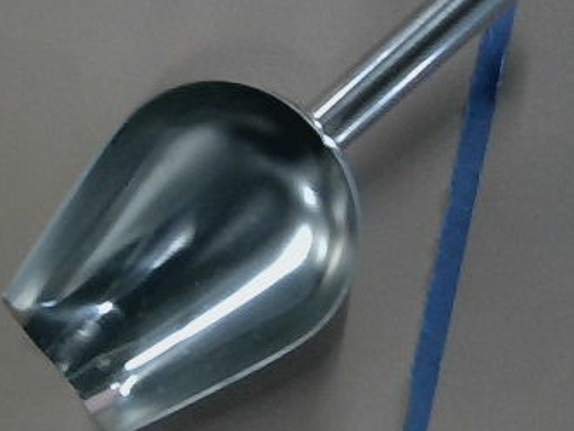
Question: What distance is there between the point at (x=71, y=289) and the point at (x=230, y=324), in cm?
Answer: roughly 6.1 centimetres

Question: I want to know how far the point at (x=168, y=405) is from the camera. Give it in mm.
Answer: Approximately 291 millimetres.

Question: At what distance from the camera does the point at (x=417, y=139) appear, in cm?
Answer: It's roughly 30.4 centimetres from the lens.

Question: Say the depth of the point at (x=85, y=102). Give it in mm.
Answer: It's roughly 316 millimetres from the lens.

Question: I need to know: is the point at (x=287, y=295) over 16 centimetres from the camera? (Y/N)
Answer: Y

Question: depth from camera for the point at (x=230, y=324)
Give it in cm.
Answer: 28.9 centimetres, roughly.

